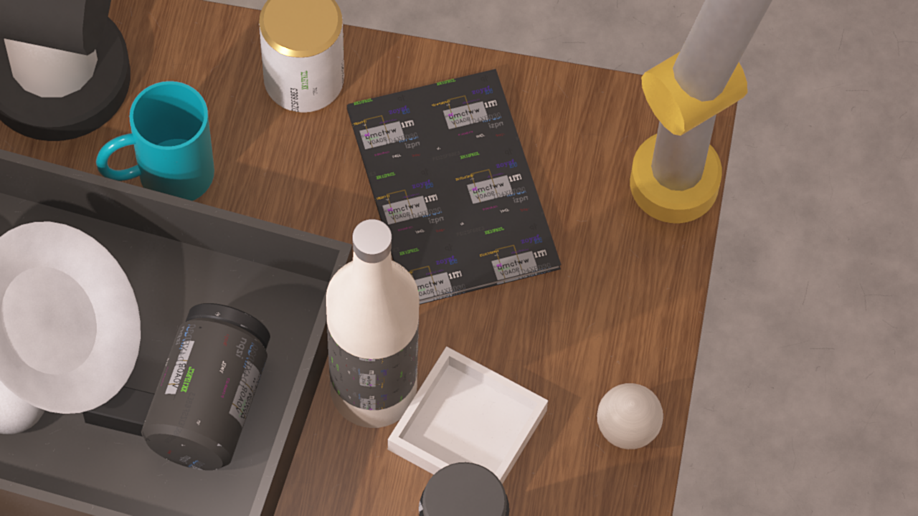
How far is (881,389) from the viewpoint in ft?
10.552

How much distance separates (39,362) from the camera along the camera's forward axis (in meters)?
2.351

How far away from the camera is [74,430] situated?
2.418 meters

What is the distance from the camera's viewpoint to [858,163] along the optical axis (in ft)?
10.968

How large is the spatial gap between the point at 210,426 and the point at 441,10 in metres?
1.182

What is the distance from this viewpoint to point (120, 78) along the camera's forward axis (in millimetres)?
2535

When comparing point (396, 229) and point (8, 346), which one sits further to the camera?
point (396, 229)

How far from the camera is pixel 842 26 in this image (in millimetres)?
3426

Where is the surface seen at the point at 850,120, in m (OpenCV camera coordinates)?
(0.473, -0.166, 3.368)

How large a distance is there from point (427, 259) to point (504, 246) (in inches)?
2.75

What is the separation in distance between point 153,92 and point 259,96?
0.141 metres

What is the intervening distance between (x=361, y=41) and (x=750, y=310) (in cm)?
83.0

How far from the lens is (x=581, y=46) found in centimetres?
340.4

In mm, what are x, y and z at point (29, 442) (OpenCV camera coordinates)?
(-372, 160, 2412)

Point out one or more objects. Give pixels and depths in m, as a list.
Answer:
- can (302, 52): 2.465 m
- ball (630, 416): 2.380 m

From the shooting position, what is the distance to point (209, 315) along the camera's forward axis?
2.386 metres

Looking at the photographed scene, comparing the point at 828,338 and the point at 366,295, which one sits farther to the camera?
the point at 828,338
